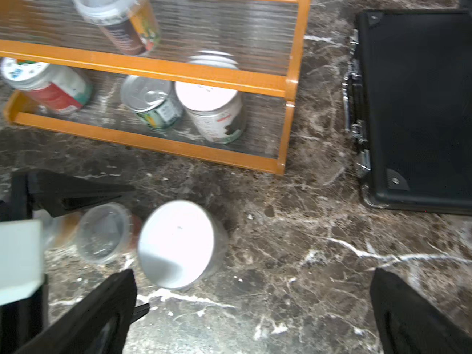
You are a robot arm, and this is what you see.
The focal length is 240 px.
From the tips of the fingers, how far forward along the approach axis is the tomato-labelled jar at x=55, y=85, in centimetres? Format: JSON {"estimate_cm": 31.1}
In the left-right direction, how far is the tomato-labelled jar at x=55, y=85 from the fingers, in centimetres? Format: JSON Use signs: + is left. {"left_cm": 30.6}
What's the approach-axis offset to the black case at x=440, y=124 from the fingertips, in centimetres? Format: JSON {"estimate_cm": 23.8}
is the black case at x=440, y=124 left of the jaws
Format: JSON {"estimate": false}
